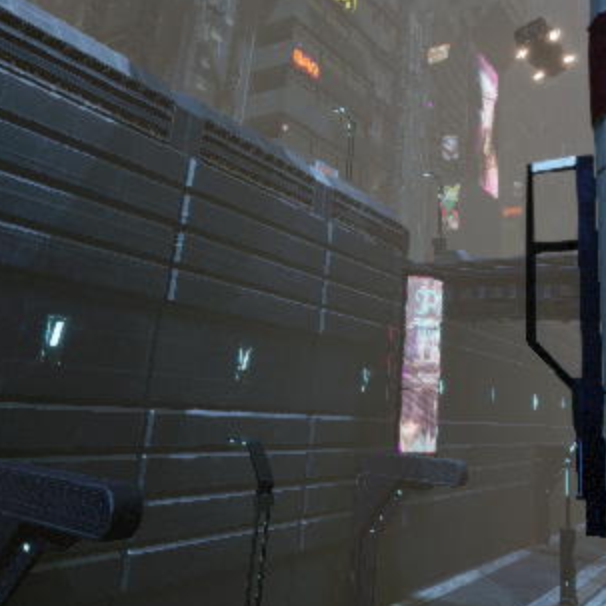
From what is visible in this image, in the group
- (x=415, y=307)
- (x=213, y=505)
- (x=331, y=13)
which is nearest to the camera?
(x=213, y=505)

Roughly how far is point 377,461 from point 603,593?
12.4 m

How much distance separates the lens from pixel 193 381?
1637 centimetres

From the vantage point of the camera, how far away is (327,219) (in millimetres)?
21183

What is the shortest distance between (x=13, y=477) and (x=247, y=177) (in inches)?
381

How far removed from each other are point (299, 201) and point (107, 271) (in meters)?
7.67

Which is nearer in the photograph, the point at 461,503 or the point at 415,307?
the point at 415,307

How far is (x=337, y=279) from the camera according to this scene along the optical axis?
21.0 metres

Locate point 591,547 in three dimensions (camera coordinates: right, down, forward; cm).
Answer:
(1544, 1266, 3500)

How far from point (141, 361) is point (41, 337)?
2.45 meters

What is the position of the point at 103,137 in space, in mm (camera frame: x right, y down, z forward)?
(-4263, -3672, 13939)

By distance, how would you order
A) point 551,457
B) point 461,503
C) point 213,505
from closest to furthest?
point 213,505, point 461,503, point 551,457

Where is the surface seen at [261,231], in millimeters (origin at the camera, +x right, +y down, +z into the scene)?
(-1104, -2118, 17945)

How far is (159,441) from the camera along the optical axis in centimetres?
1534

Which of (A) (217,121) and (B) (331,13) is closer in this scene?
(A) (217,121)

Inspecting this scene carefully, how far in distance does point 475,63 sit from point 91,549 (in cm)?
6868

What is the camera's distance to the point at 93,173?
13.8 m

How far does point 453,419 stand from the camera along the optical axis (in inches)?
1120

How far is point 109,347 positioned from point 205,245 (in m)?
3.41

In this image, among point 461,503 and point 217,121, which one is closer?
point 217,121

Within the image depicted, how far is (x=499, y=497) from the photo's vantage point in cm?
3122

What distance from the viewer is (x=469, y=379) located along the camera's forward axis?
1163 inches

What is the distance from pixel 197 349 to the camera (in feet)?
54.0
